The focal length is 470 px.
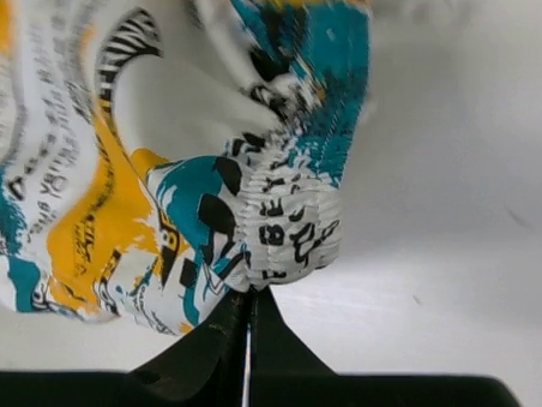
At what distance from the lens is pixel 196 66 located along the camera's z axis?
0.561 feet

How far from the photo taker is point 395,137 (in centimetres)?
25.5

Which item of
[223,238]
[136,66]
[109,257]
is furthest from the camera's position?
[109,257]

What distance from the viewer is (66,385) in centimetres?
3.3

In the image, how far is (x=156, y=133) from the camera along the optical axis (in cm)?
16.5

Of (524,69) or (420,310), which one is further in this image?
(420,310)

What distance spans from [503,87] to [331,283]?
14.4 cm

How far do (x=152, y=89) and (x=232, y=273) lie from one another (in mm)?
75

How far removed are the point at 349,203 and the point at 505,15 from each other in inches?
4.73

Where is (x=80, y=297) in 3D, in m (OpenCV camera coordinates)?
(-0.087, 0.043, 0.212)

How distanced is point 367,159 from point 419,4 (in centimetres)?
8.1

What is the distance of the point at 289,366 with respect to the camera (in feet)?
0.26

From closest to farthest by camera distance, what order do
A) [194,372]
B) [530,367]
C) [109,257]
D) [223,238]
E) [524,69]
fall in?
[194,372] < [223,238] < [109,257] < [524,69] < [530,367]

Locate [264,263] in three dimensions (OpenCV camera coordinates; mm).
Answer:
(-2, 17, 132)

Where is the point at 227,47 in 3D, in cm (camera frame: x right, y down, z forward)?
(-1.6, -5.5, 17.1)

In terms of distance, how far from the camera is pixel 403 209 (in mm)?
263

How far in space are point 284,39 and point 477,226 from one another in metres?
0.15

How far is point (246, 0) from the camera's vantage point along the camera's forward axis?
170 mm

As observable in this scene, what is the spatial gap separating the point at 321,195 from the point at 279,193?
1.2 centimetres

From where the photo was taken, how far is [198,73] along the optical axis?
0.17m

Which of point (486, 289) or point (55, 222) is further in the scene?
point (486, 289)

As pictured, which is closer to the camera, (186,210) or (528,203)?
(186,210)

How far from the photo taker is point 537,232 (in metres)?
0.24
